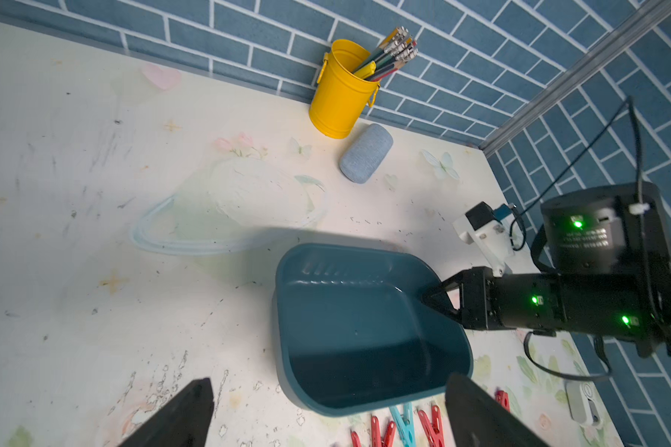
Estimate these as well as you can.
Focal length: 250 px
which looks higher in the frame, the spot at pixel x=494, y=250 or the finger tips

The spot at pixel x=494, y=250.

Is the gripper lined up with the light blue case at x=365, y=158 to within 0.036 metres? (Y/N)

N.

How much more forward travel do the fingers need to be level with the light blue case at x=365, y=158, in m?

0.399 metres.

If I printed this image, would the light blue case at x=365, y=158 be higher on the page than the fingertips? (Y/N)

Y.

